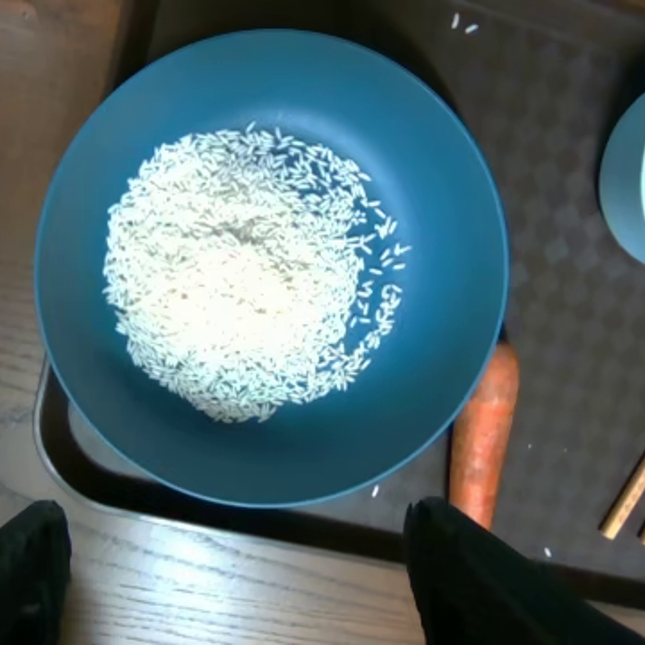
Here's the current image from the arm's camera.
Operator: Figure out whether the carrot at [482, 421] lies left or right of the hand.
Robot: Right, that's it.
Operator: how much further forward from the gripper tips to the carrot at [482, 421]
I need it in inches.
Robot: 7 inches in the pointing direction.
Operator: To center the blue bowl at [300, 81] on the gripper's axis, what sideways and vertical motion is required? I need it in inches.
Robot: It's 1 inch right and 2 inches up.
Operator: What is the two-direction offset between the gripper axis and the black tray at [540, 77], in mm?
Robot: Move 150 millimetres right and 55 millimetres up.
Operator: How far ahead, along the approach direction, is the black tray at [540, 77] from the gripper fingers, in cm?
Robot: That'd be 24 centimetres.
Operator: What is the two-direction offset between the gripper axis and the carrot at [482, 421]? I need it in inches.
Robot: You'd move 5 inches right and 4 inches down.
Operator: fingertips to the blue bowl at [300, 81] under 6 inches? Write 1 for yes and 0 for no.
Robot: 0
